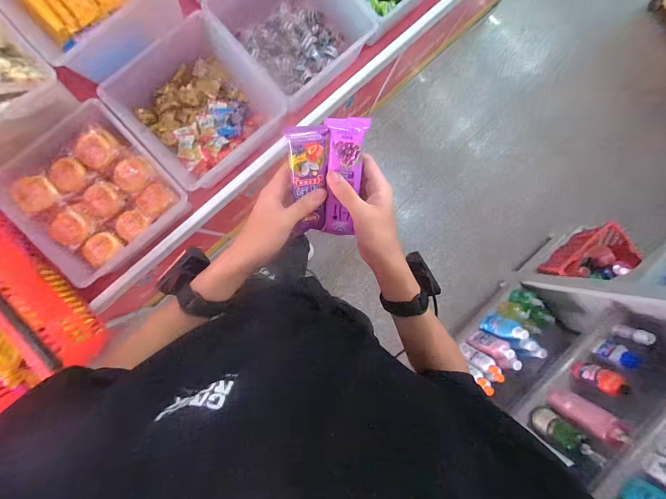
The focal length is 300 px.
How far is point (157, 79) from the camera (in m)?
0.677
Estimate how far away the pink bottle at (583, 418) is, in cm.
100.2
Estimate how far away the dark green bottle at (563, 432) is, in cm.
98.6
